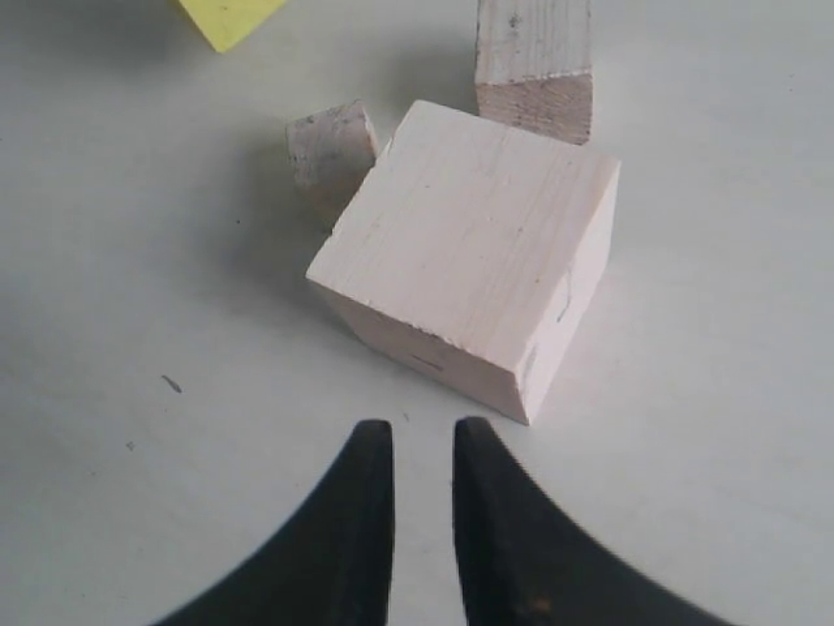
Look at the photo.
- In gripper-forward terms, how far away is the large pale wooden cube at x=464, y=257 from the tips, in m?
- 0.100 metres
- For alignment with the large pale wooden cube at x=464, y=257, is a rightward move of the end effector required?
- Yes
